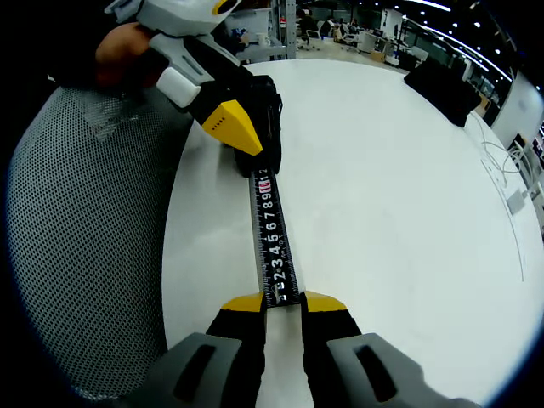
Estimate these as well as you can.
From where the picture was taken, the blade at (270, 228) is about 0.137 m away.
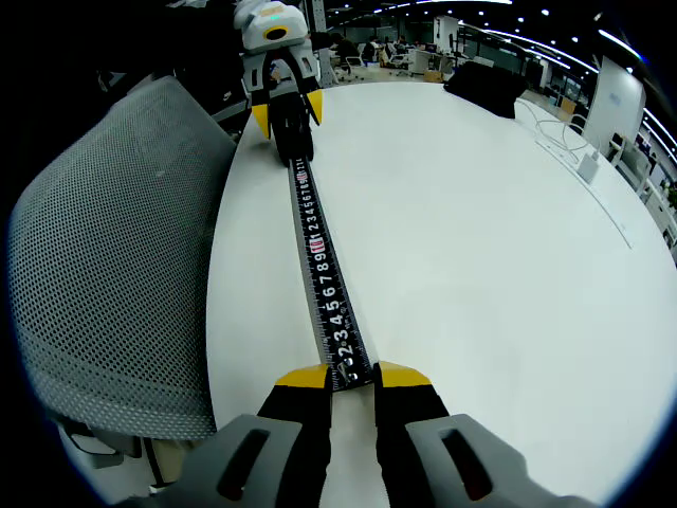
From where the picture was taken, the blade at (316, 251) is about 0.171 m away.
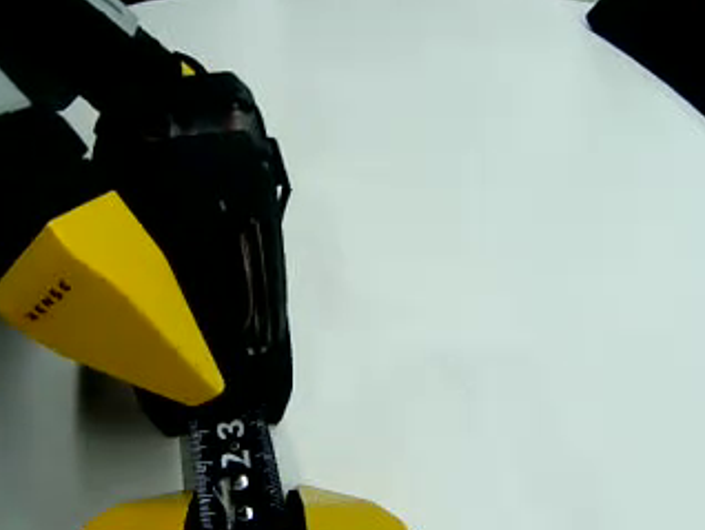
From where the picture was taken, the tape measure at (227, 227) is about 0.097 m away.
